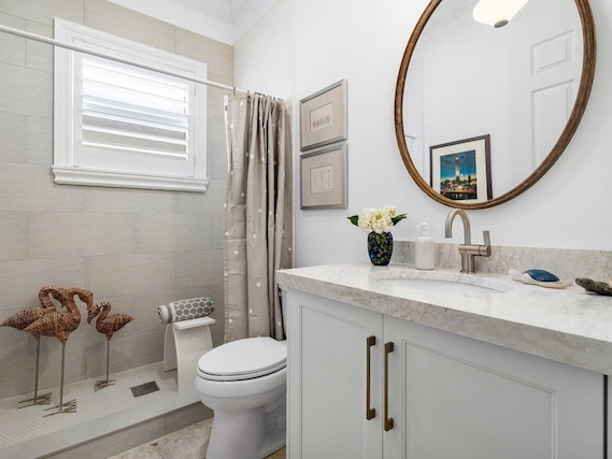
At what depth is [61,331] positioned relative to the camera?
5.65 ft

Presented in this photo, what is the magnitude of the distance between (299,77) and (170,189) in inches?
47.4

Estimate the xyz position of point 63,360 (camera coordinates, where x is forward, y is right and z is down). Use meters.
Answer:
(1.86, -1.42, 0.77)

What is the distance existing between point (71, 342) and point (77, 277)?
41cm

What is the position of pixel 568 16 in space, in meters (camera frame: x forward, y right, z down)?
(1.02, 0.79, -0.64)

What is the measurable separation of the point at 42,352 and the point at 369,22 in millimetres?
2628

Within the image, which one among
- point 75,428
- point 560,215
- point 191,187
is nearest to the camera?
point 560,215

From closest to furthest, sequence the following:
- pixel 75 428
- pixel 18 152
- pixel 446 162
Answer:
1. pixel 446 162
2. pixel 75 428
3. pixel 18 152

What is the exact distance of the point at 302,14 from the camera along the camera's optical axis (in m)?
2.02

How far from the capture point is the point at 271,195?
1944mm

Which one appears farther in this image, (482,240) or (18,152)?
(18,152)

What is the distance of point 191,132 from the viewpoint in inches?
96.7

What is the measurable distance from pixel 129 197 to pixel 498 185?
2.17 meters

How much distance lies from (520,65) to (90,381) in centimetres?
277

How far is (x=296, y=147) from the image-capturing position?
82.2 inches

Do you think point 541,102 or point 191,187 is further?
point 191,187

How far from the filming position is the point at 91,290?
2087mm

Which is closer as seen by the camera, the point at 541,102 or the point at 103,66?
the point at 541,102

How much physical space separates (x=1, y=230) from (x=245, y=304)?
146 centimetres

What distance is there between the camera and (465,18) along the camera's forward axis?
126 centimetres

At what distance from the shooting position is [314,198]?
1929 mm

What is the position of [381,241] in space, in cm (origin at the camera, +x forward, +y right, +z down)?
(141, 32, 5)

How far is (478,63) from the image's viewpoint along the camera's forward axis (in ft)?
4.05
